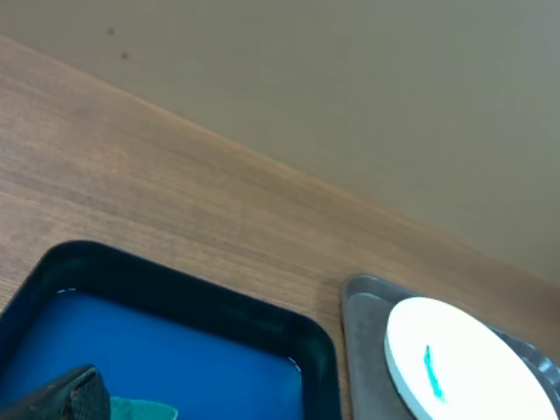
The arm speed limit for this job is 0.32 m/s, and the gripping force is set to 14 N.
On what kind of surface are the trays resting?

The trays are resting on a brown surface with a wood-grain appearance.

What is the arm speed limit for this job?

The arm speed limit for this job is 0.32 m/s.

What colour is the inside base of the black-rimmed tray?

Blue

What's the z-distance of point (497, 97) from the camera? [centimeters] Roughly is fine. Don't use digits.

fifty-eight centimetres

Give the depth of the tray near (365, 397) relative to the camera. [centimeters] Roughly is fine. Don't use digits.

thirty-four centimetres

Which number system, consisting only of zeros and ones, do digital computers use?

Binary

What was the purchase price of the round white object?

Cannot be determined from the photo

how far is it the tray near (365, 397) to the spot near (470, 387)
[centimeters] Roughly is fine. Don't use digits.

thirteen centimetres

